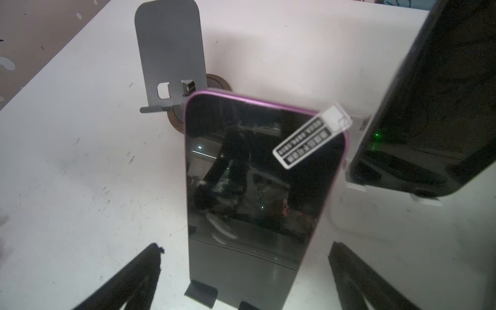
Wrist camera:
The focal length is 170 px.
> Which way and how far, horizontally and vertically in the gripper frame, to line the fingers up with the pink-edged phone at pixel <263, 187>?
0.007 m to the right / 0.037 m up.
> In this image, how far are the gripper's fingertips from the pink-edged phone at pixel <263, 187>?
~0.038 m.
